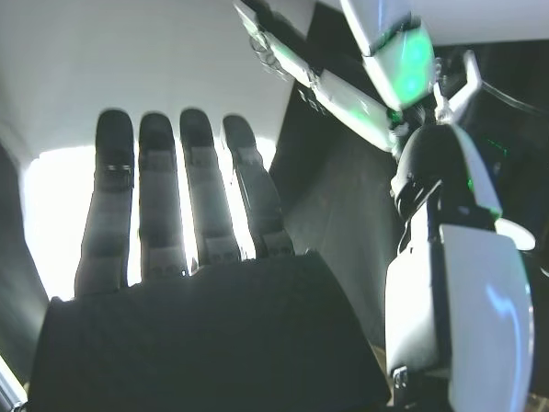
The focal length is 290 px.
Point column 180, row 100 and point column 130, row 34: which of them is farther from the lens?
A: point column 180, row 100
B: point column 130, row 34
A
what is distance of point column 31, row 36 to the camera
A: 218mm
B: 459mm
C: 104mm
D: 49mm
B
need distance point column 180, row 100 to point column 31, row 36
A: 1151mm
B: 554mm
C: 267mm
C
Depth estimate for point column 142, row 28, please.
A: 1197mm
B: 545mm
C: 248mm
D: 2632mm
B
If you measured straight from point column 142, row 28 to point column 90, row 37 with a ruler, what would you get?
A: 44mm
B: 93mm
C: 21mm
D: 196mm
B
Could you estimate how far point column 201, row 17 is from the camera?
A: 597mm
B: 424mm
A
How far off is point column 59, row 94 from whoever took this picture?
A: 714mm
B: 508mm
B
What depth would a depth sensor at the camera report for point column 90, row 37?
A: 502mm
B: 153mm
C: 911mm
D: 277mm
A
